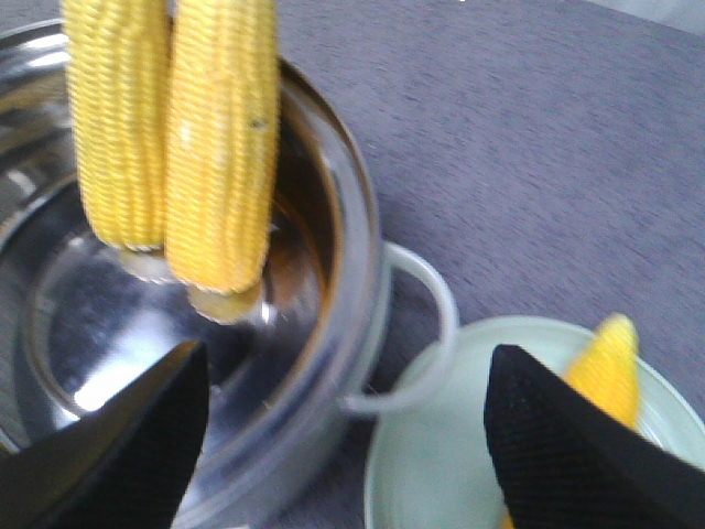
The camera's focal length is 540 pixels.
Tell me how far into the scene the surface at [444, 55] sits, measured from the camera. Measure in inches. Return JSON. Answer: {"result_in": 18.8}
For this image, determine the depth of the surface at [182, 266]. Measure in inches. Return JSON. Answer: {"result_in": 10.9}
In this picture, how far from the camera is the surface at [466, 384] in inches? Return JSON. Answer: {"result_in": 12.9}
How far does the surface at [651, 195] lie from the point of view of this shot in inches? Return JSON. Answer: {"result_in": 16.5}
